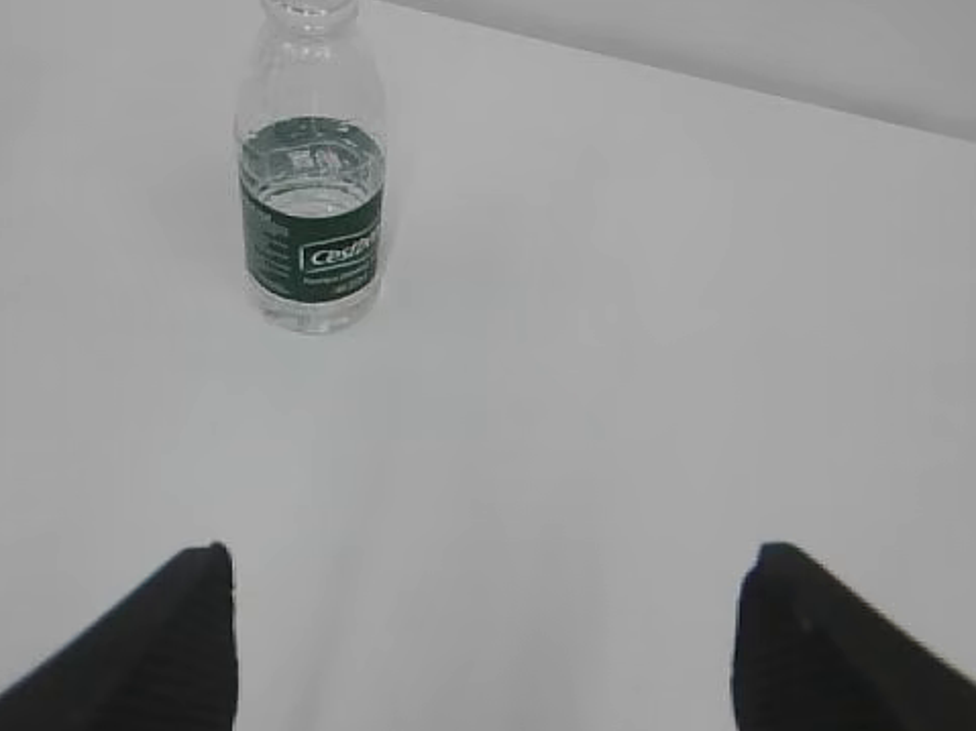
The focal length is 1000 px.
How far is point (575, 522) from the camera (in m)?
0.42
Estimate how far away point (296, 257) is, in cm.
41.8
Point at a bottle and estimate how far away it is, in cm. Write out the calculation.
Position in the image: (308, 127)
Edges: (235, 133), (382, 133)
Apparent size = 382 − 235 = 147 px
Actual size ≈ 5.7 cm
Depth = focal length × actual size / apparent size = 1000 × 5.7 / 147 = 38.8 cm
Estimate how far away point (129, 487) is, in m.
0.40
